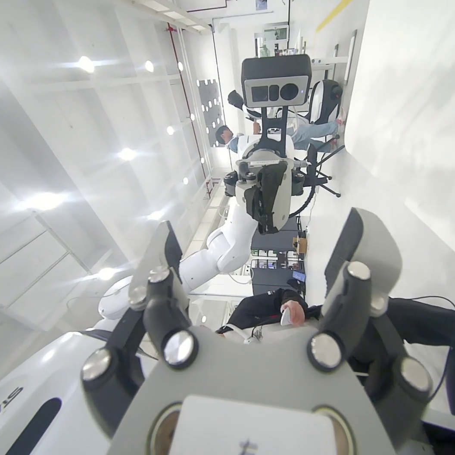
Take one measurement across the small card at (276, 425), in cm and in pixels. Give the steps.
Real size ≈ 3.5 cm
Edge pixels: (177, 425), (332, 425)
Size in pixels = 332 - 177 = 155 px
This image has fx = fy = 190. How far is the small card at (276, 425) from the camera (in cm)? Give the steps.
Distance = focal length · real size / size in pixels = 190 · 3.5 / 155 = 4.3 cm
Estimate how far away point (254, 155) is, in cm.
24.1
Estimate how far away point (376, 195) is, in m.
1.611
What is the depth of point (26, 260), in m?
3.011
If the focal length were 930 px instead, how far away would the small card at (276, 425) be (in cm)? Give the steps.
Distance = focal length · real size / size in pixels = 930 · 3.5 / 155 = 21.0 cm
